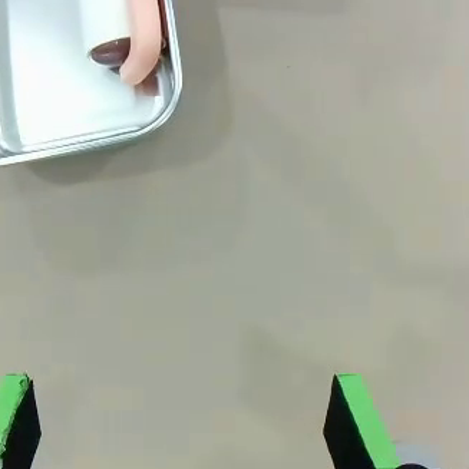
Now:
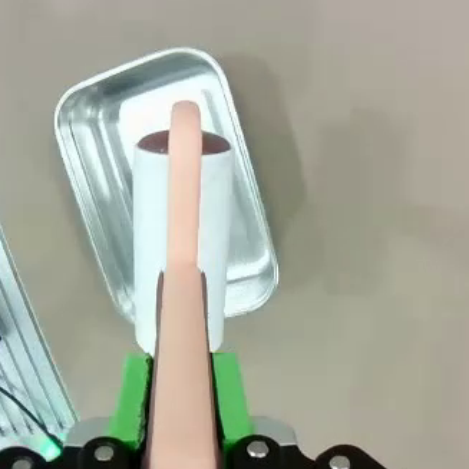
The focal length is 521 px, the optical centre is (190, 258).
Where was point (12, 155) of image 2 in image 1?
out of view
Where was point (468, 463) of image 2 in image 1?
[408, 445]
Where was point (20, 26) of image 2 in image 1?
out of view
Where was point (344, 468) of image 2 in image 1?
on the gripper
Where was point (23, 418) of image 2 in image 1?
out of view
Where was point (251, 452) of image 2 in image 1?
on the gripper
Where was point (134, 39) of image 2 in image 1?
out of view
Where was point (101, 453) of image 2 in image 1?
on the gripper
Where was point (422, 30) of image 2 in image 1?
out of view
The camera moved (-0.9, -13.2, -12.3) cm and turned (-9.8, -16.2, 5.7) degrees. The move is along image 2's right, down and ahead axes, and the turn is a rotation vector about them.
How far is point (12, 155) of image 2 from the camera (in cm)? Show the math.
Same point in image 1: out of view, so can't triangulate
Estimated depth ≈ 43.5 cm
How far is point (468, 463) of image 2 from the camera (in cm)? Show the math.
Same point in image 1: (408, 445)
Lens distortion: too large to triangulate
Estimated depth ≈ 40.7 cm
